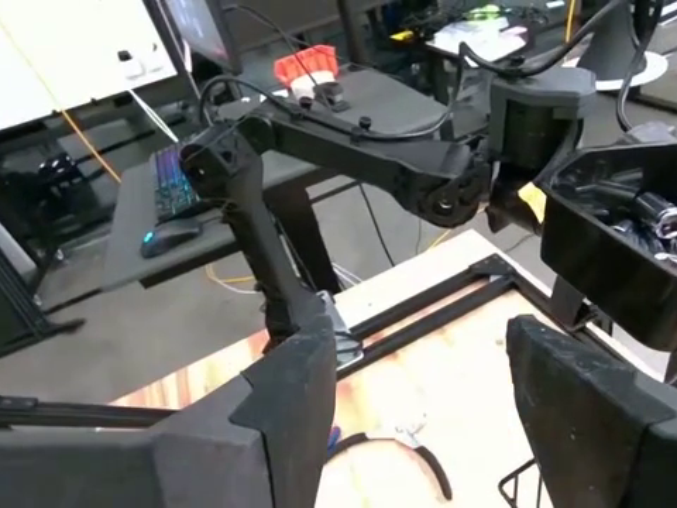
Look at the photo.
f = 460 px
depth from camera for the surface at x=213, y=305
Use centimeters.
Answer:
227.8
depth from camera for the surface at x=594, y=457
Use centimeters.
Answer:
6.6
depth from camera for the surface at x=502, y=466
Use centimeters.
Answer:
53.1
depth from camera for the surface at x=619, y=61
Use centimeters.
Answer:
161.7
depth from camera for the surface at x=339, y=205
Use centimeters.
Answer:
276.9
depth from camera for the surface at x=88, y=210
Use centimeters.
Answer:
325.2
